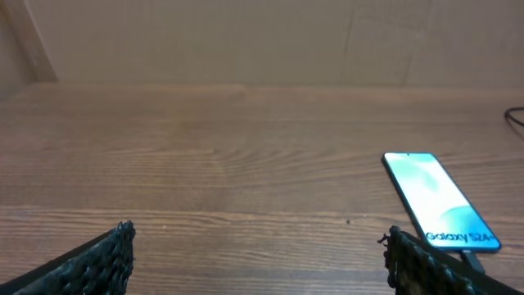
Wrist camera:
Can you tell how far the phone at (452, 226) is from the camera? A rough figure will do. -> About 29 cm from the camera.
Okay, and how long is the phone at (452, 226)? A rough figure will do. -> 15 cm.
